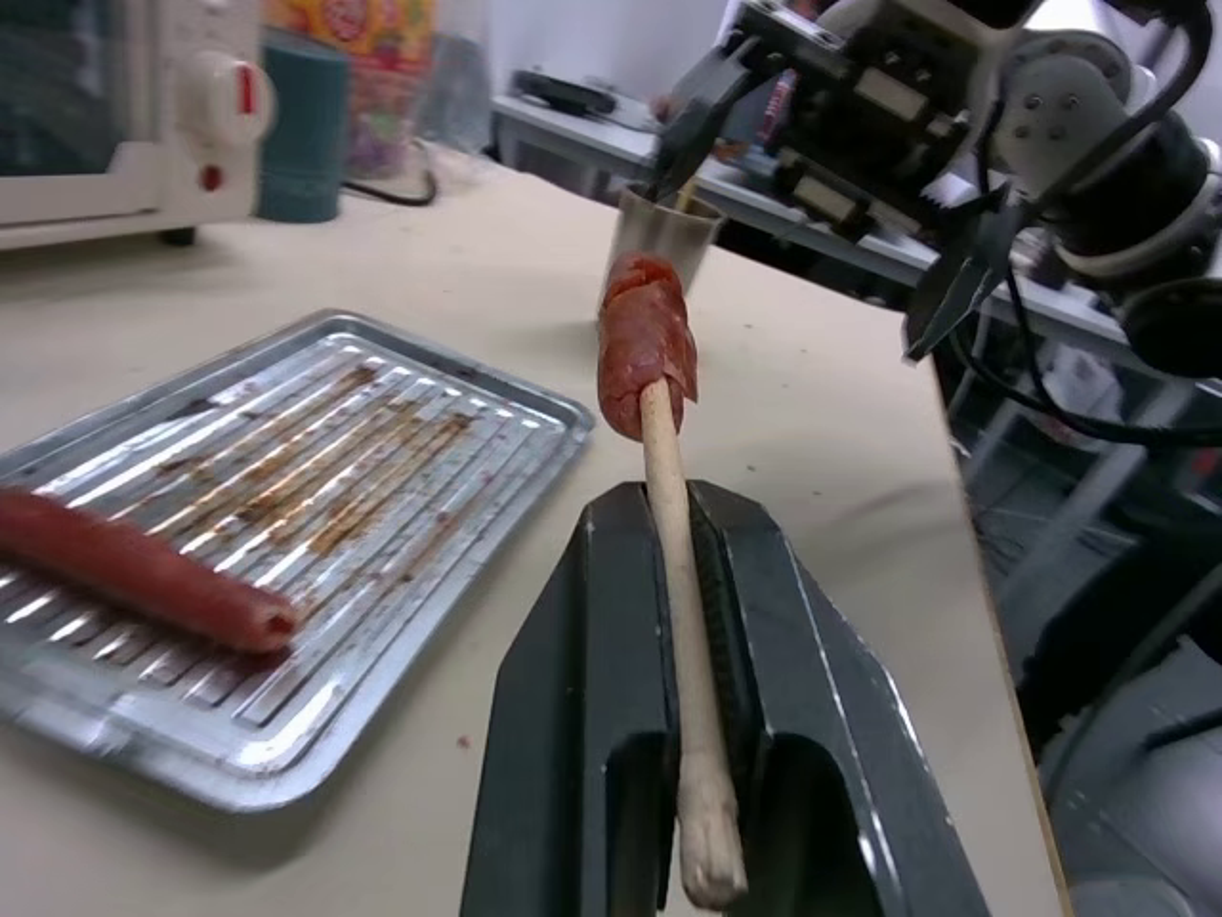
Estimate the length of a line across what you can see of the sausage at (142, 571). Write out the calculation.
True size ≈ 1.7 cm
Edges: (128, 607), (155, 539)
Apparent size = sqrt((155 - 128)^2 + (607 - 539)^2) = 73 px
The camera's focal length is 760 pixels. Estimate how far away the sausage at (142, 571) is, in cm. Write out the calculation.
Depth = focal length * true size / apparent size = 760 * 1.7 / 73 = 17.7 cm
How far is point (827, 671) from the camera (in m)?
0.065
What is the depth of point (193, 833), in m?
0.150
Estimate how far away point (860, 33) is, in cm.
21.4
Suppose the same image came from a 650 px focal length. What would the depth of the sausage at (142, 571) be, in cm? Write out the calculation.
Depth = focal length * true size / apparent size = 650 * 1.7 / 73 = 15.1 cm
